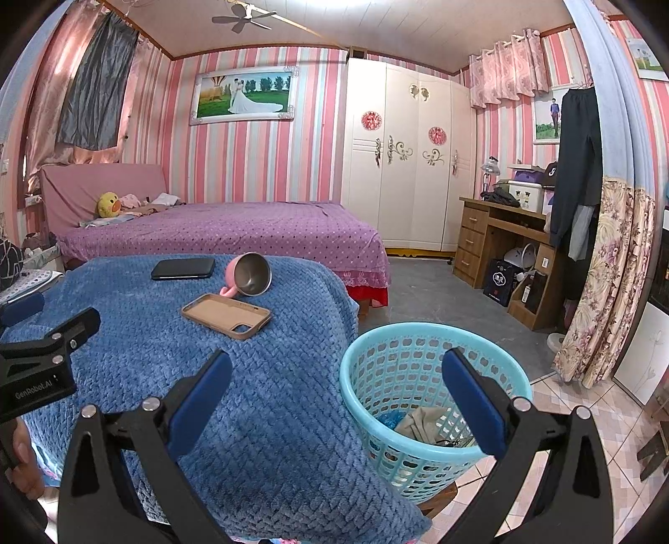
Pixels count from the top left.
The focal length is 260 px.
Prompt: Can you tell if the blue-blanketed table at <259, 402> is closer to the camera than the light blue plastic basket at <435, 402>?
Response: Yes

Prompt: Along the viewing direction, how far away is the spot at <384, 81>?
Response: Approximately 2.10 m

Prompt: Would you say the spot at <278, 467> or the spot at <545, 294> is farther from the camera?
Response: The spot at <545, 294>

